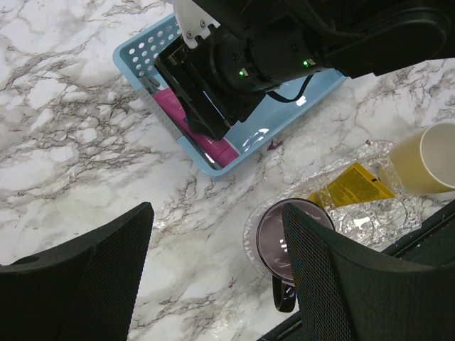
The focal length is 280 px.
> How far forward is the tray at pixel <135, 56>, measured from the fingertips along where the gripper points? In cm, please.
about 27.8 centimeters
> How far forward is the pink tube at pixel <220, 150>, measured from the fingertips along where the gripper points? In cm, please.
about 18.2 centimeters
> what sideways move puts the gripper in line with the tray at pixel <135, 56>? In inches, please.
left by 4.7 inches
